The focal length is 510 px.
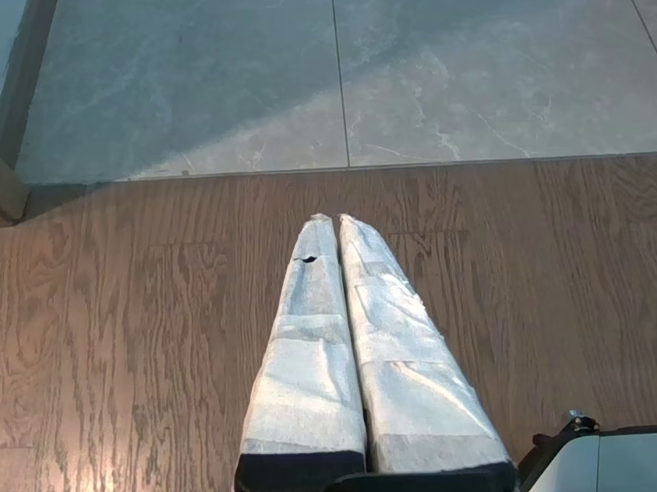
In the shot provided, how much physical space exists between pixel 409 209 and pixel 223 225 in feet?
1.016

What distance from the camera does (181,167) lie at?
885 mm

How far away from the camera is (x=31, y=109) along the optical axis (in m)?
0.940

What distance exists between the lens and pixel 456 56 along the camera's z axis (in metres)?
1.021

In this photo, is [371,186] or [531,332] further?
[371,186]

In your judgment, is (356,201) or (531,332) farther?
(356,201)

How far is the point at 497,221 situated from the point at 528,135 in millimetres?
193

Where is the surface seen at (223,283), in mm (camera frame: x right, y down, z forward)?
(-166, 60, 786)

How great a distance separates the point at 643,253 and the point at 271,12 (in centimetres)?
83.2

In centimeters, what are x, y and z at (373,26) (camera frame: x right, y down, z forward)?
(9.0, -45.0, 105.8)

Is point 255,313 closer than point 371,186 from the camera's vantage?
Yes

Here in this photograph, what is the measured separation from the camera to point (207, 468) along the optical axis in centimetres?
66.4

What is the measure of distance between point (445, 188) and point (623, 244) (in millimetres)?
289

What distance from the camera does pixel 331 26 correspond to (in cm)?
105.5

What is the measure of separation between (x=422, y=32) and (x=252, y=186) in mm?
493

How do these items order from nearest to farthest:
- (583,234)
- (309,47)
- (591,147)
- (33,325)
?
(33,325), (583,234), (591,147), (309,47)

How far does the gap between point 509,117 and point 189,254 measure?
62.0cm

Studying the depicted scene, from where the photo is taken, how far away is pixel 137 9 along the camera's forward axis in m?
1.073

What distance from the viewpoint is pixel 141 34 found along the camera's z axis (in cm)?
103.7

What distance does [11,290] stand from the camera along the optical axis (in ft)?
2.527

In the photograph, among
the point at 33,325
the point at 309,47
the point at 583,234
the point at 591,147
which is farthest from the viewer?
the point at 309,47

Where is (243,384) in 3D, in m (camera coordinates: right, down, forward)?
(-0.121, 0.197, 0.705)

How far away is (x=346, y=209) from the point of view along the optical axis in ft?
2.763
